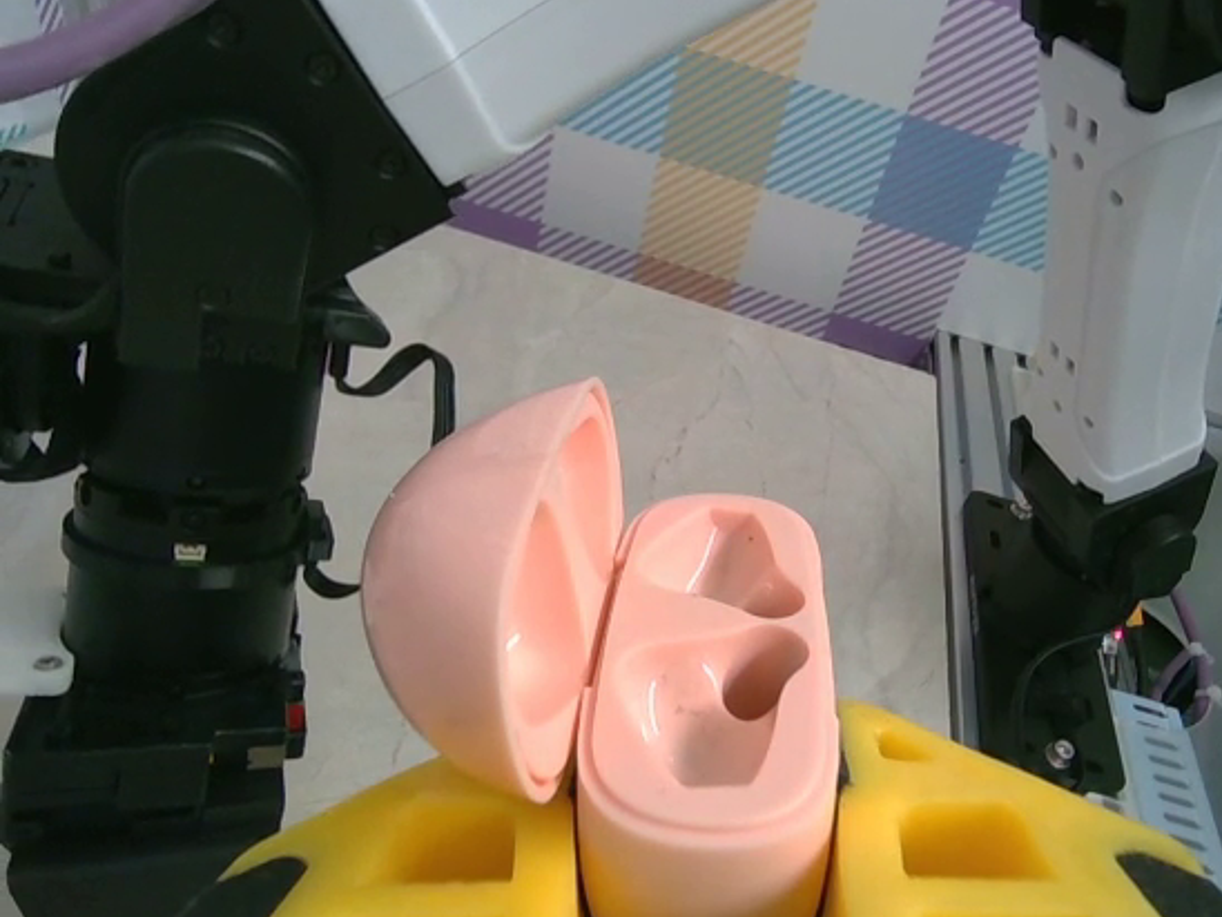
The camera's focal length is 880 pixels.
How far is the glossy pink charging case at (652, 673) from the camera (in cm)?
6.7
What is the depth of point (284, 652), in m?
0.26
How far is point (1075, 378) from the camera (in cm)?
34.9
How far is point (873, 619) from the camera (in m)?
0.47
